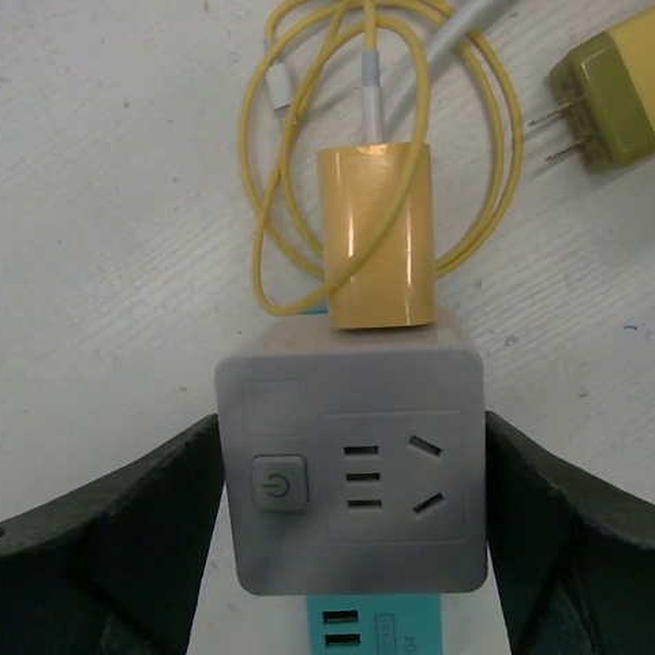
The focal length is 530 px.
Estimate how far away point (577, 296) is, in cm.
20.1
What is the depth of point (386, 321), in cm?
12.4
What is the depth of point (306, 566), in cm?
12.2
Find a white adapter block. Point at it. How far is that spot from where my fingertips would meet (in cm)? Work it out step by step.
Where the fingertips would meet: pixel (351, 420), depth ≈ 14.8 cm
White adapter block: pixel (352, 430), depth ≈ 11.5 cm
Forward = object depth − fingertip depth = 11.5 − 14.8 = -3.3 cm
Right of the fingertips ≈ 0.2 cm
Down from the fingertips ≈ -0.3 cm
Total distance = √(forward² + right² + down²) = √((-3.3)² + 0.2² + (-0.3)²) = 3.3 cm
